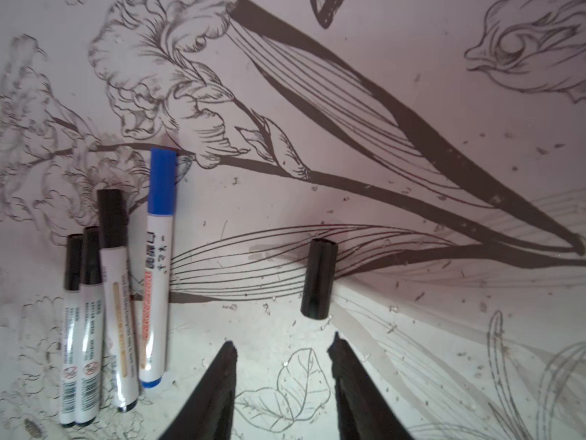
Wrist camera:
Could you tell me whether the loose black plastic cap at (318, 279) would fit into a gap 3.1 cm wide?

yes

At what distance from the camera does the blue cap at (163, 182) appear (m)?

0.14 m

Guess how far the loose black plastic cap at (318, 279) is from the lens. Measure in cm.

12 cm

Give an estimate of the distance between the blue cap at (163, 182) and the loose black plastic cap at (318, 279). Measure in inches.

4 in

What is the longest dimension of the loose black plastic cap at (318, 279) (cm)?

4 cm

